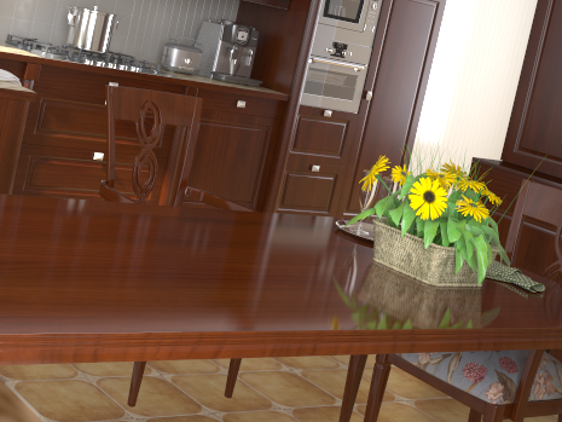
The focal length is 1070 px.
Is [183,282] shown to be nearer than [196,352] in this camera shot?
No

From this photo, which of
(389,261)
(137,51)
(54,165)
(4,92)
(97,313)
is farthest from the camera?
(137,51)

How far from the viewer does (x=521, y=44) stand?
25.5 ft

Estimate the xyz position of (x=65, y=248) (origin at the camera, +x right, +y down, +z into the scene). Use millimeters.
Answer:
(-368, 66, 1825)

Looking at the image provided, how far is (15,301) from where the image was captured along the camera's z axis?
1485mm

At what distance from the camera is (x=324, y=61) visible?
230 inches

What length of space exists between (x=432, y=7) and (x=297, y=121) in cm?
112

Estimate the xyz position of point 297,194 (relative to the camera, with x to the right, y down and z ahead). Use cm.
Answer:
(9, -10, 600)

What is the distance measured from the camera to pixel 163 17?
5795 millimetres

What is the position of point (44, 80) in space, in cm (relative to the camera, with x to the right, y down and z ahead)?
(-108, -59, 479)

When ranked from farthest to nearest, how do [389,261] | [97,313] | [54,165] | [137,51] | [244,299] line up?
[137,51]
[54,165]
[389,261]
[244,299]
[97,313]

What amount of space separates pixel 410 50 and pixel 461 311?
4.35m

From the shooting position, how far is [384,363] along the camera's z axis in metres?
2.65

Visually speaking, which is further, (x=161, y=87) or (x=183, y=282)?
(x=161, y=87)

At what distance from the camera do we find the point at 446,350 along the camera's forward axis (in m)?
1.93

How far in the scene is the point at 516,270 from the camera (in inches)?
97.9

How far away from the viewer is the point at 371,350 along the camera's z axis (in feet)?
5.92

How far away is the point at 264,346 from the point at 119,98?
140 centimetres

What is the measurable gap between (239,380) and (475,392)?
1.39 meters

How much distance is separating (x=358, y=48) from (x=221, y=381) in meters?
2.85

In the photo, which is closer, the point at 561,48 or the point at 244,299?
the point at 244,299

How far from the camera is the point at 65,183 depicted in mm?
5025

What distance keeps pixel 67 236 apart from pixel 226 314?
39 centimetres
